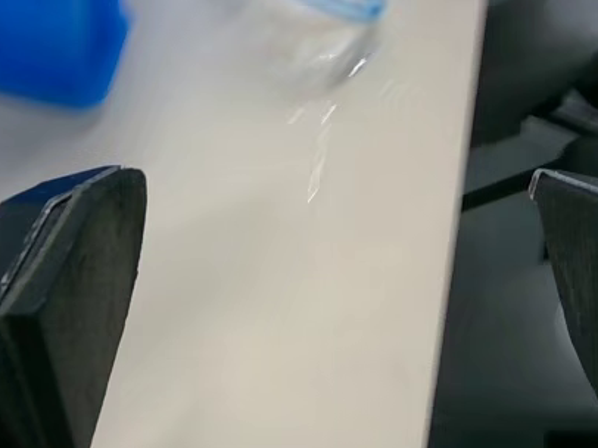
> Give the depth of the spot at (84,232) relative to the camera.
about 0.070 m
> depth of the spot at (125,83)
about 0.201 m
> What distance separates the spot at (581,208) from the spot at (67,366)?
about 0.073 m
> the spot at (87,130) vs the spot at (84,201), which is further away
the spot at (87,130)
